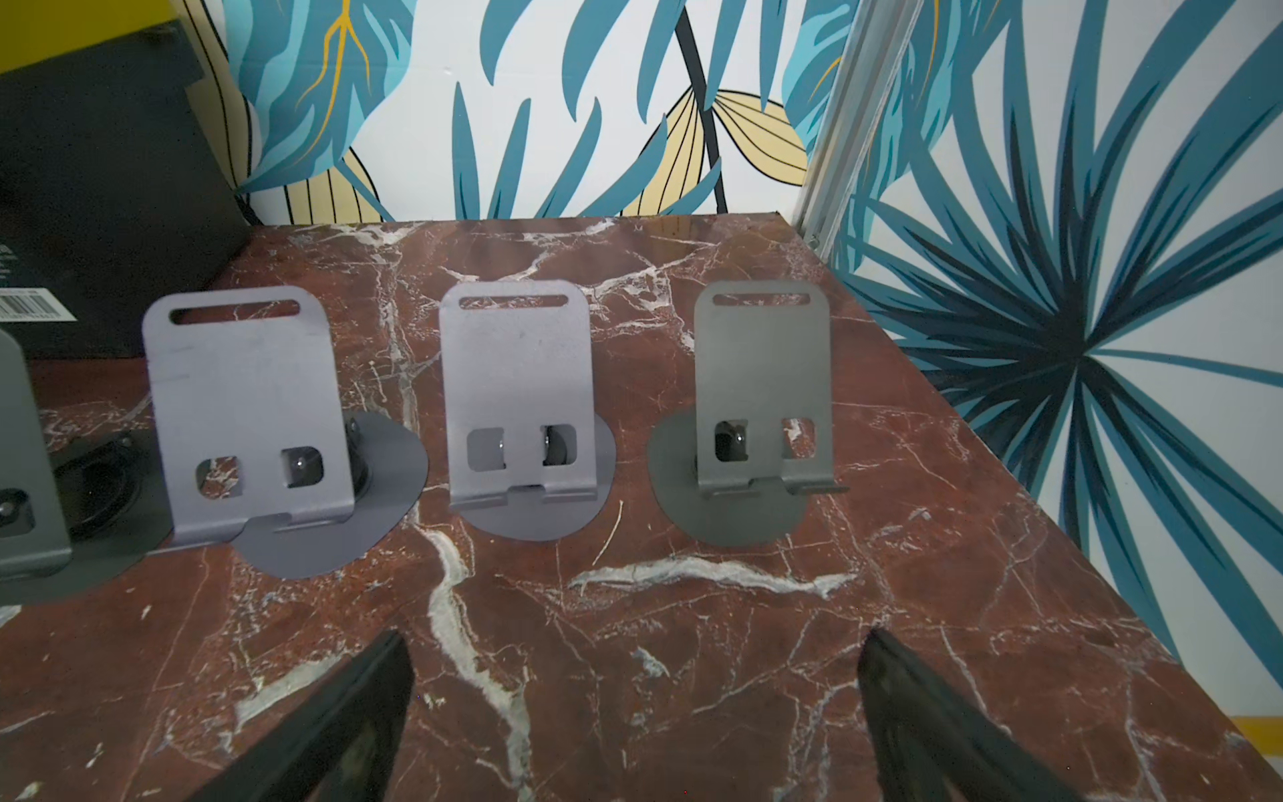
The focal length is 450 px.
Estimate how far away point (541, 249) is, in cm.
38.2
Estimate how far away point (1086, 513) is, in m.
0.269
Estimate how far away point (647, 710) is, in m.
0.168
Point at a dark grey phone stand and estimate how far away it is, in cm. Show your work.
Position in the image: (331, 474)
Opposite edges: (271, 287), (308, 576)
Span in the image = √((308 - 271)² + (576 - 287)²) = 291 px
True span ≈ 11.3 cm
Depth = focal length · true span / span in the image = 450 · 11.3 / 291 = 17.5 cm
